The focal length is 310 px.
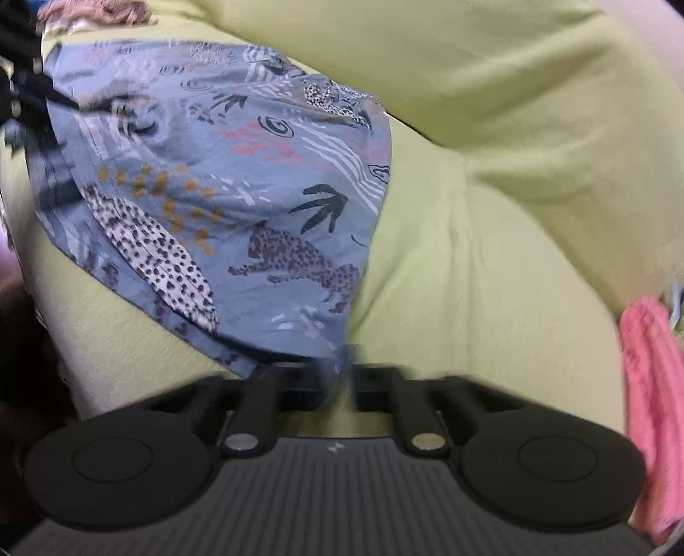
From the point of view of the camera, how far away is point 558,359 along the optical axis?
0.762ft

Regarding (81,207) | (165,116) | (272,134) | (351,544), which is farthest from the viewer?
(272,134)

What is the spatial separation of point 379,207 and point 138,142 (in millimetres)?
192

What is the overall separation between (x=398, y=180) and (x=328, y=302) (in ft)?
0.696

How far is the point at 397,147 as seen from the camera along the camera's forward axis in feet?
1.359

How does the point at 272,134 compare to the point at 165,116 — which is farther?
the point at 272,134

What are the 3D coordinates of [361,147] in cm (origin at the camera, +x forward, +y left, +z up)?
(29.8, -2.7, 12.7)

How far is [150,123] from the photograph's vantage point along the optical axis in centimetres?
18.6

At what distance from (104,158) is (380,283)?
198mm

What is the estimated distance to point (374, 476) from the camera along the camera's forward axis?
4.9 cm

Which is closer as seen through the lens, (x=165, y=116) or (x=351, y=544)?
(x=351, y=544)

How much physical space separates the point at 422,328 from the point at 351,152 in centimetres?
17.4

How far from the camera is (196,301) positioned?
141 mm

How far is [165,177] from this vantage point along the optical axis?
0.535 feet

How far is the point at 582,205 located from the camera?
403 millimetres

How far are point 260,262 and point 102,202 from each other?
0.100 m

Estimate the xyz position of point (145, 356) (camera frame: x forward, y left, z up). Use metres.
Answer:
(0.119, 0.082, -0.035)

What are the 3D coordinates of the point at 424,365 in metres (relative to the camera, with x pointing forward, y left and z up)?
(0.171, -0.051, -0.050)

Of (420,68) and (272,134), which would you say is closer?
(272,134)

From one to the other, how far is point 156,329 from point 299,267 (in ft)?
0.275

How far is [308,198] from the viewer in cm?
20.7

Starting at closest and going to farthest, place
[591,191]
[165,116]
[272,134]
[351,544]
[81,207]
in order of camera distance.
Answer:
[351,544], [81,207], [165,116], [272,134], [591,191]

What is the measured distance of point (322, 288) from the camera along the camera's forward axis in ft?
0.570
